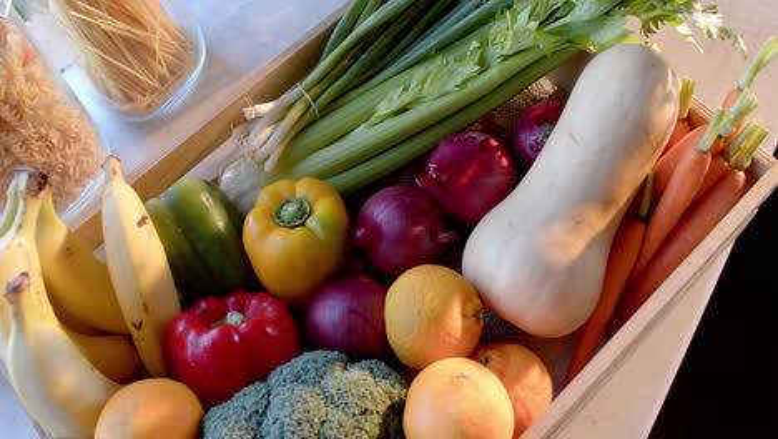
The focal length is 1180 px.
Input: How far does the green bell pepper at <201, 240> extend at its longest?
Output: 3.6 in
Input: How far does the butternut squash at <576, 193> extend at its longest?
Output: 8.6 in
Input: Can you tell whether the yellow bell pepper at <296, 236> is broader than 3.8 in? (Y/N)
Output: N
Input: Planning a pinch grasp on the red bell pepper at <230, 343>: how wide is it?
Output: 3.6 in
